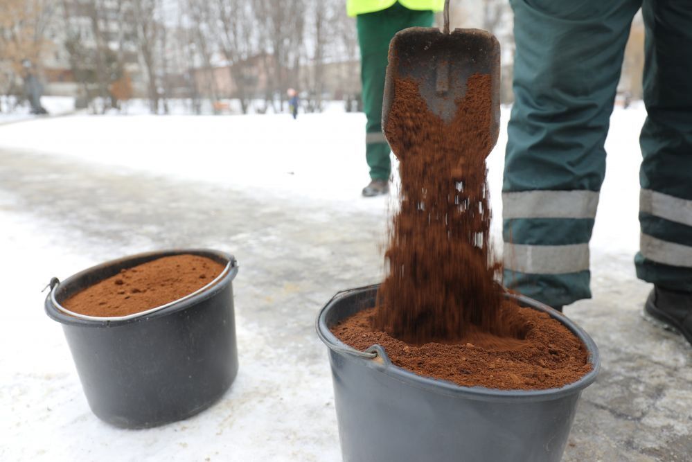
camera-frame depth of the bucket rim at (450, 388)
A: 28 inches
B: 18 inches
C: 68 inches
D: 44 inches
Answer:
A
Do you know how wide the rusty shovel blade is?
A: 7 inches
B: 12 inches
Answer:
A
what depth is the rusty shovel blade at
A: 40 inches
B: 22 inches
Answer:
A
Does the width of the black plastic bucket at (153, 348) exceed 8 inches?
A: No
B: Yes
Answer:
B
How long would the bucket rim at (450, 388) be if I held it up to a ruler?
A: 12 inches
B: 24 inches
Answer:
A
